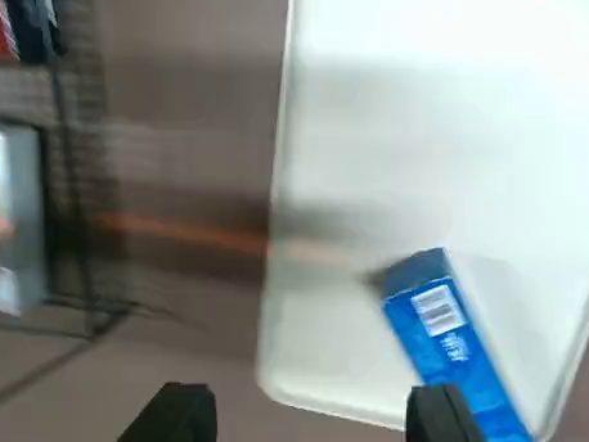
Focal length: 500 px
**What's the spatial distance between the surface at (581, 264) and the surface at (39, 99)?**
45.4cm

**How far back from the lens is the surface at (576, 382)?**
39.3cm

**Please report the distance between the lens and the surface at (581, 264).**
36.2cm

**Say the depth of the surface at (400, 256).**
39.7cm

